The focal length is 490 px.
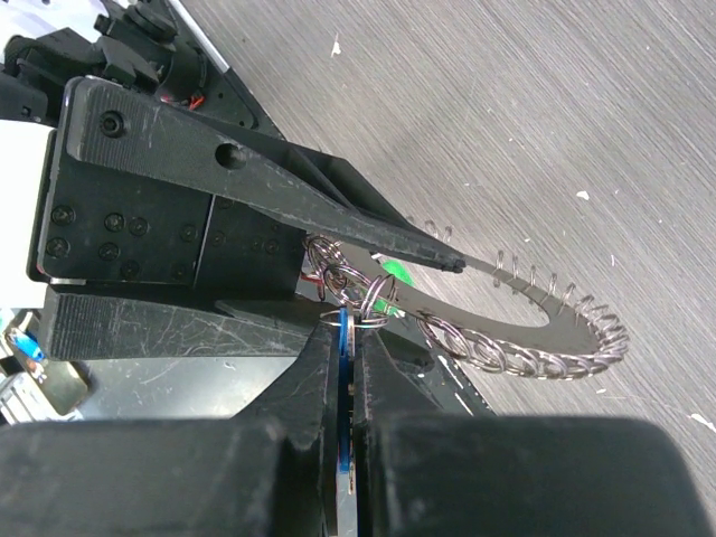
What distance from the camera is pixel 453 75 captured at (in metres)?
0.46

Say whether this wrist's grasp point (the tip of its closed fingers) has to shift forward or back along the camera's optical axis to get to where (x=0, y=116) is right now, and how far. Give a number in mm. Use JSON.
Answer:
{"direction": "forward", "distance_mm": 42}

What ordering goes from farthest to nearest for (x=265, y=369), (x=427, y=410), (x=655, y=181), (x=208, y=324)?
(x=265, y=369)
(x=655, y=181)
(x=208, y=324)
(x=427, y=410)

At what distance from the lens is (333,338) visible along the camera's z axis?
126 millimetres

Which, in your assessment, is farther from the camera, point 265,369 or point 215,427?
point 265,369

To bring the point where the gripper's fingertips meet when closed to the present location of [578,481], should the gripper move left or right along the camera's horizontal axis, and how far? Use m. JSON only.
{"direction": "right", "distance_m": 0.017}

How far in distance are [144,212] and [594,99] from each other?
41.1 cm

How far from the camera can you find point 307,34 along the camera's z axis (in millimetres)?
500

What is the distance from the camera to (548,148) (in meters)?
0.44

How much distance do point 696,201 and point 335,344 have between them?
1.392ft

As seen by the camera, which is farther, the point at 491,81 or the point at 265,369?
the point at 265,369

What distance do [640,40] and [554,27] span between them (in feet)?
0.24

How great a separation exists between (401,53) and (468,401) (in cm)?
35.5

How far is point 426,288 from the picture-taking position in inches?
19.46

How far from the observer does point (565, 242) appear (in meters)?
0.45

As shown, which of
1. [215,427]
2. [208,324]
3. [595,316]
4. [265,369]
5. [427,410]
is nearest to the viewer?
[215,427]

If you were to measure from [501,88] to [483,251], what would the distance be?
152 millimetres

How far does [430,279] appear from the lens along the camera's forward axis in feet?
1.61

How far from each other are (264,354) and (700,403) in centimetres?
44.6

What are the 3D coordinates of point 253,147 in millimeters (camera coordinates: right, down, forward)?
(-37, -42, 170)

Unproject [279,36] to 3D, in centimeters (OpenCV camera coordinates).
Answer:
(-8.3, -24.4, 50.9)

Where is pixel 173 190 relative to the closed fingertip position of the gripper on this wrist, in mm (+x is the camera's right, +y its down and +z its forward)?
(-59, -46, 14)

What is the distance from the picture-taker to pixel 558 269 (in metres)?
0.46

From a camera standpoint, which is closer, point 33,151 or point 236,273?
point 33,151

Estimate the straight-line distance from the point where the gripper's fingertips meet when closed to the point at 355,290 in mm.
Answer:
30

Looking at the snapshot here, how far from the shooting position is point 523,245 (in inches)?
18.19

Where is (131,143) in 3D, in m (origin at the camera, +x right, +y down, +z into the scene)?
(-0.064, -0.035, 0.137)
